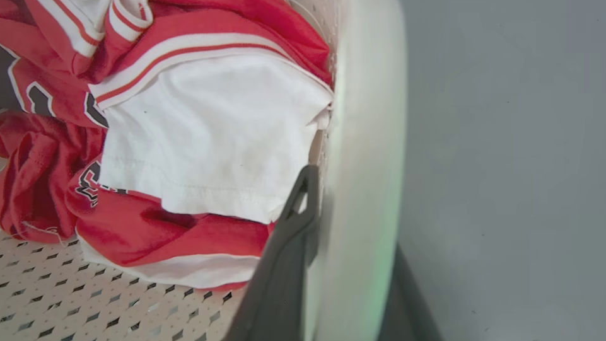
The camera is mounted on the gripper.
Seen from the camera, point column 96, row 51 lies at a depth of 8 inches.
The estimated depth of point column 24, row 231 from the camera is 9 inches.
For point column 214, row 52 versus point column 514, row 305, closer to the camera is point column 214, row 52.
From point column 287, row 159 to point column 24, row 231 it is 8 inches.
